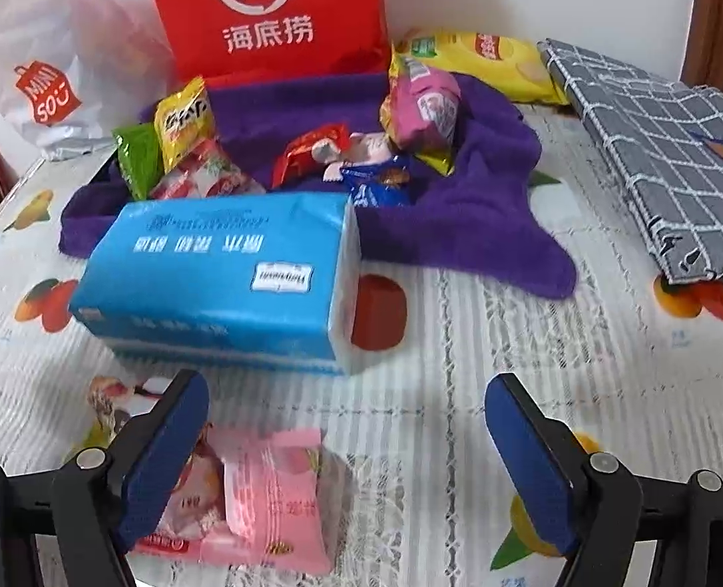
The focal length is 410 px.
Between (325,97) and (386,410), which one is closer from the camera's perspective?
(386,410)

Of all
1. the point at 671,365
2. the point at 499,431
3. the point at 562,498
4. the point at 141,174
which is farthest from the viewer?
the point at 141,174

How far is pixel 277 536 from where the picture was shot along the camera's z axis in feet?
0.470

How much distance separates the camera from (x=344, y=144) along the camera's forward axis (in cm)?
28.2

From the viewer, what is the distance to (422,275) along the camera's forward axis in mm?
248

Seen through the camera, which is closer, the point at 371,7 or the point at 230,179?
the point at 230,179

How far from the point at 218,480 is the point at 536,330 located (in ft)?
0.593

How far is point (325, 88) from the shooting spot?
366 millimetres

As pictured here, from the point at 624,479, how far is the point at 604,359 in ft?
0.514

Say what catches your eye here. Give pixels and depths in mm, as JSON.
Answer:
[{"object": "purple fleece cloth", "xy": [471, 214], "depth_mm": 223}, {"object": "blue plastic-wrapped tissue pack", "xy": [222, 274], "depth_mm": 184}]

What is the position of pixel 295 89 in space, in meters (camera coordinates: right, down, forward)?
(-0.065, -0.203, 0.370)

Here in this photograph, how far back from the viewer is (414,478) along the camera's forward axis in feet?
0.577

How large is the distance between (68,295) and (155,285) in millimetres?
155

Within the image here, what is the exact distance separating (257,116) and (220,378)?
28.3 cm

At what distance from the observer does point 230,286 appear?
7.11 inches

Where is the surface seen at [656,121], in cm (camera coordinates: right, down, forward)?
(30.7, -17.0, 31.4)

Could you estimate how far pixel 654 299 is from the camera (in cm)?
21.2

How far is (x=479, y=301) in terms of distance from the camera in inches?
9.12
